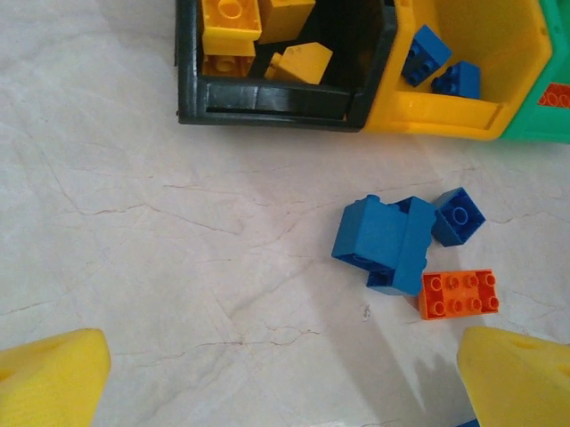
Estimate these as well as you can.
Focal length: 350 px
* **gripper-frame in-plane gripper move to the yellow-orange rectangular plastic bin at pixel <495, 35>:** right: 163 millimeters and up: 80 millimeters
* **finger-to-orange brick at pixel <451, 294> gap:** 194 millimeters
* **forward reach from the jaw tips to the small blue studded plastic brick at pixel <460, 217>:** 164 millimeters
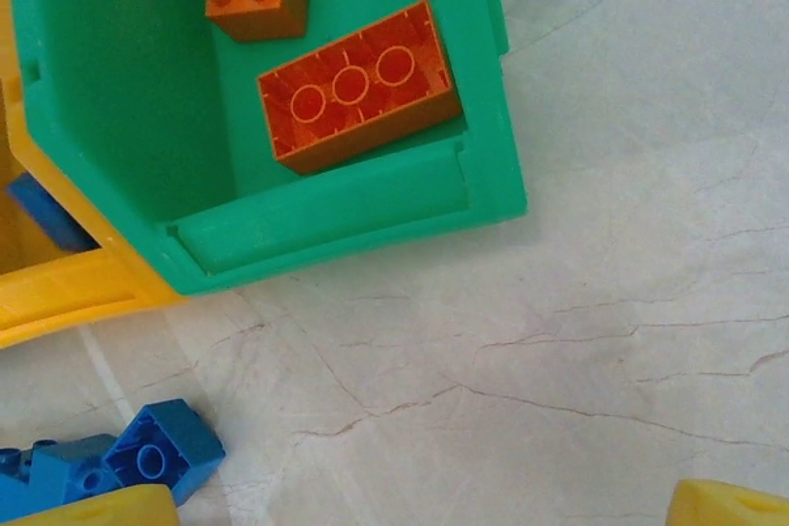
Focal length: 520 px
* **gripper-frame in-plane gripper move to the orange brick at pixel <249, 20>:** left: 63 millimeters and up: 87 millimeters
* **finger-to-yellow bin at pixel <54, 288> gap:** 167 millimeters
* **forward reach from the jaw tips to the blue brick at pixel <166, 448>:** 84 millimeters
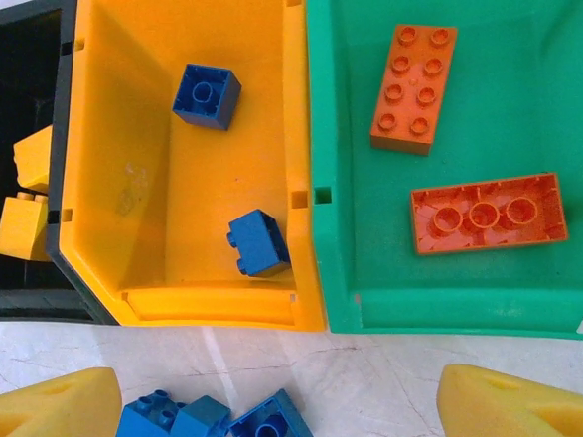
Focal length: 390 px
* **gripper-frame in-plane gripper move to the orange lego at pixel <420, 54>:** right: 76 millimeters and up: 70 millimeters
* **finger-to-small blue studded plastic brick at pixel <254, 233> gap:** 119 millimeters
* **forward reach from the jaw tips to the orange lego at pixel <420, 54>:** 157 millimeters
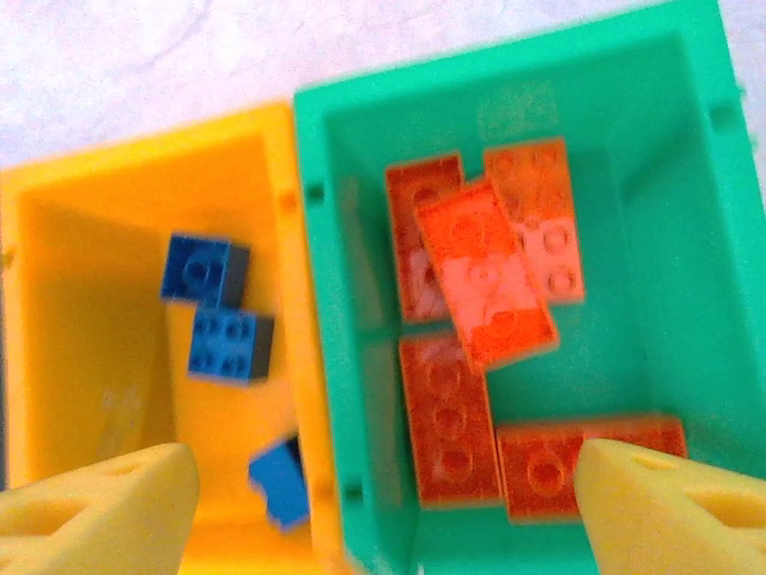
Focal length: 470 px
* **gripper-frame in-plane gripper move to the blue square brick at pixel <275, 470>:** left: 43 millimeters and down: 77 millimeters
* **finger-to-small blue brick at pixel <206, 270> gap:** 155 millimeters
* **forward reach from the jaw tips to the blue square brick at pixel <275, 470>:** 70 millimeters
